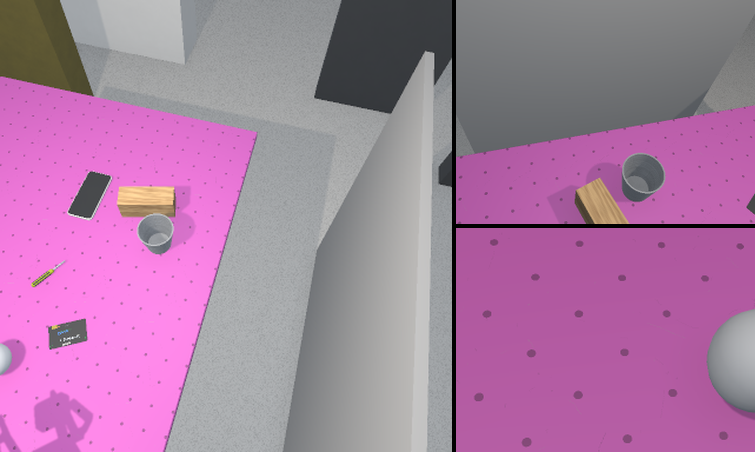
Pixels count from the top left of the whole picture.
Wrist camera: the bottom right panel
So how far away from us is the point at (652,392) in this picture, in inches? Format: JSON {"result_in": 15.2}
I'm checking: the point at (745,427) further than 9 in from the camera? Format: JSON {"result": true}
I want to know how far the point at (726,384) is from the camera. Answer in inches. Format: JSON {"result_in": 13.4}
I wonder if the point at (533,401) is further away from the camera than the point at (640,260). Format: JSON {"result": false}
